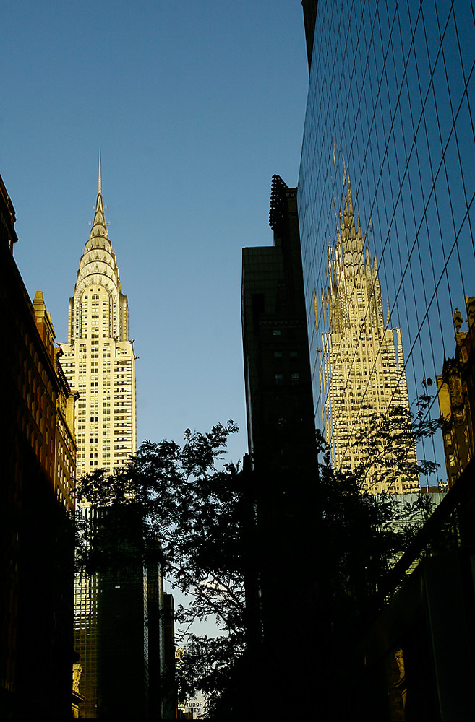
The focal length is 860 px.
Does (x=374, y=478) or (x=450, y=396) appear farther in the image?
(x=374, y=478)

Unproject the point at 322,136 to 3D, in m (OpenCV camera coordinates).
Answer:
(6.36, -16.80, 64.12)

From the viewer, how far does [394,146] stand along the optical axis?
126ft

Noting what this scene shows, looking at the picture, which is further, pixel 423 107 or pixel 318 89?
pixel 318 89

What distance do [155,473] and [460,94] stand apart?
16.4 m

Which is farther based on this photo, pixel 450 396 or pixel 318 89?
pixel 318 89

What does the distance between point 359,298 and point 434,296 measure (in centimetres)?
1804

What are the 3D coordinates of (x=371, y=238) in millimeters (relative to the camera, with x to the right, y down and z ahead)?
(6981, -6361, 44625)

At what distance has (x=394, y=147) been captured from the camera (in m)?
38.3

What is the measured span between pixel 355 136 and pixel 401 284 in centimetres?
1530

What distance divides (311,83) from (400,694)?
188 feet

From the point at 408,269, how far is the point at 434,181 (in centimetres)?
582

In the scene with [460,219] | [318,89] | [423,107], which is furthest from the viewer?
[318,89]

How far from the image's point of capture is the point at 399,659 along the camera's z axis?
73.2ft

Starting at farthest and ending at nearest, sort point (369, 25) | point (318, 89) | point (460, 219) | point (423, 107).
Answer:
1. point (318, 89)
2. point (369, 25)
3. point (423, 107)
4. point (460, 219)

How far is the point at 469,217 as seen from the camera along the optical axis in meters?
26.5

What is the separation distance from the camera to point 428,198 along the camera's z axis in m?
32.0

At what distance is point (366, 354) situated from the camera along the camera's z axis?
1868 inches

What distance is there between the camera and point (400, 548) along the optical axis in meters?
28.1

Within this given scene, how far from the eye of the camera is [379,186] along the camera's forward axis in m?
42.2

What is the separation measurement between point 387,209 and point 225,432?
1490 centimetres

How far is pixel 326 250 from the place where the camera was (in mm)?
64500

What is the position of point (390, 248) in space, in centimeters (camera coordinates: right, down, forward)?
(710, -524, 4003)
